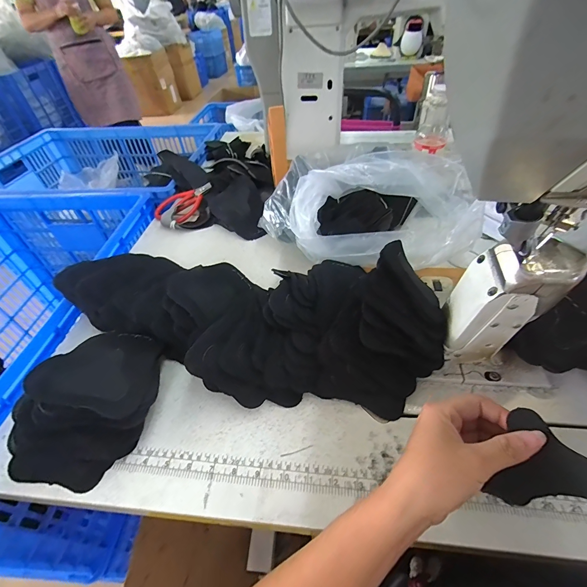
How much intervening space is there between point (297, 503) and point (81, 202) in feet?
2.693

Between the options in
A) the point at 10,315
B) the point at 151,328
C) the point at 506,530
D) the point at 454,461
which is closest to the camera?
the point at 454,461

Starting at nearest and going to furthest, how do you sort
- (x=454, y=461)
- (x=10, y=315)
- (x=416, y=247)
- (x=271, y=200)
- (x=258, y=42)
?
1. (x=454, y=461)
2. (x=416, y=247)
3. (x=271, y=200)
4. (x=258, y=42)
5. (x=10, y=315)

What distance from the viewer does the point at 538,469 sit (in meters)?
0.228

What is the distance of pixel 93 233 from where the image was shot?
0.826 m

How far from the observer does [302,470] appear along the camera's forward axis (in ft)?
1.085

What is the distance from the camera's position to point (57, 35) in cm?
188.7

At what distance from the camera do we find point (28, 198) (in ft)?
2.472

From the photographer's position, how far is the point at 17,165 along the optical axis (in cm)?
103.7

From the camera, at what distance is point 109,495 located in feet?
1.067

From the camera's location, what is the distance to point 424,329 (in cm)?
34.8

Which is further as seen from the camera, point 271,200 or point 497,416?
point 271,200

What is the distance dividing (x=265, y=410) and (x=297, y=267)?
0.262m

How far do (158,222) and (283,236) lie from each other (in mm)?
313

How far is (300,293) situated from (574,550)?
0.352 m

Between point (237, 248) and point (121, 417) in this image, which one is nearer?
point (121, 417)

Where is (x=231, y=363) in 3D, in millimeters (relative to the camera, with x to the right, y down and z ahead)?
(-70, 78, 345)

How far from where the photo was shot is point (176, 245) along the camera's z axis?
597mm

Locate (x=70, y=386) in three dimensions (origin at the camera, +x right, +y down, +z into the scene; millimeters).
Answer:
(-224, 93, 310)

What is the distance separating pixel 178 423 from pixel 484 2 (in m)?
0.437

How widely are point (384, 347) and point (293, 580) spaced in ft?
0.715

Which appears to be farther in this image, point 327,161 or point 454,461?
point 327,161

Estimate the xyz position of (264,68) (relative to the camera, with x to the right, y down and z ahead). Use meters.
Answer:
(-0.067, -0.526, 0.721)
